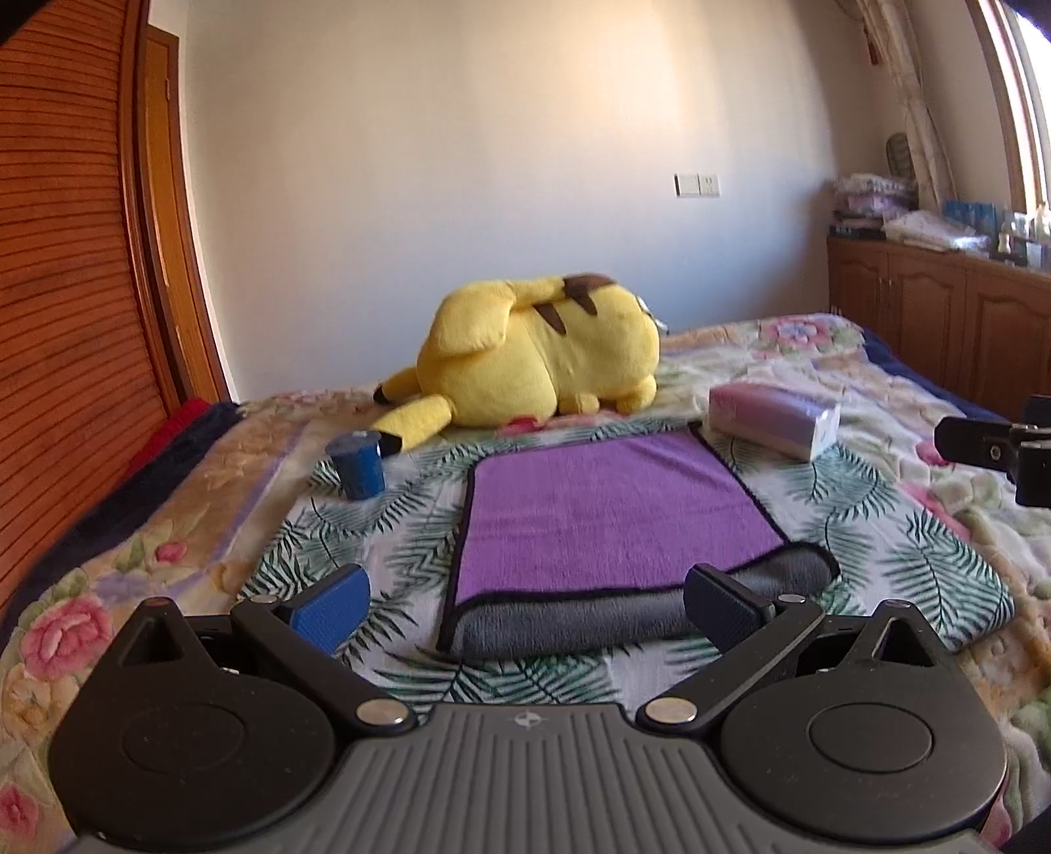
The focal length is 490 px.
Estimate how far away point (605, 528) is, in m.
0.436
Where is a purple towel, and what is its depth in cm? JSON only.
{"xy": [578, 544], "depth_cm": 41.8}
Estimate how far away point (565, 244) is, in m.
1.617
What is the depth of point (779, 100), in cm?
135.4
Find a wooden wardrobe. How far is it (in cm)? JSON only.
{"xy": [115, 389], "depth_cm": 59.8}
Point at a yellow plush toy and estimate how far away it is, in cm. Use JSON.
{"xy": [538, 348], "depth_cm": 72.9}
